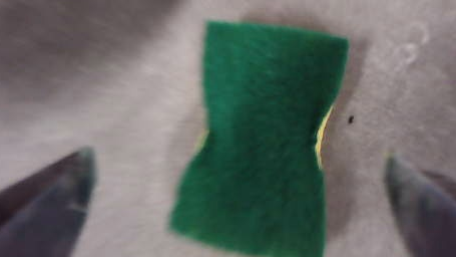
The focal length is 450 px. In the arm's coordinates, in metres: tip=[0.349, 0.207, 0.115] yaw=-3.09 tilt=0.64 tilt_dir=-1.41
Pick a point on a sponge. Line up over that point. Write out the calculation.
Sponge: at (264, 144)
Spot straight below the gripper: (252, 170)
Error right in the image ≈ 0.006 m
Error up in the image ≈ 0.012 m
Image right, in the arm's axes = (cos(yaw), sin(yaw)) = (cos(-3.09), sin(-3.09)) = (-0.999, -0.052)
Image up, in the arm's axes = (-sin(yaw), cos(yaw)) = (0.052, -0.999)
Move = error right · image right + error up · image up = 0.006 · (-0.999, -0.052) + 0.012 · (0.052, -0.999) = (-0.005, -0.012) m
Target = tip + move = (0.349, 0.207) + (-0.005, -0.012) = (0.344, 0.195) m
Length of the move = √((-0.005)² + (-0.012)²) = 0.013 m
Lined up before the move (within 0.02 m)? 0.013 < 0.02, so yes
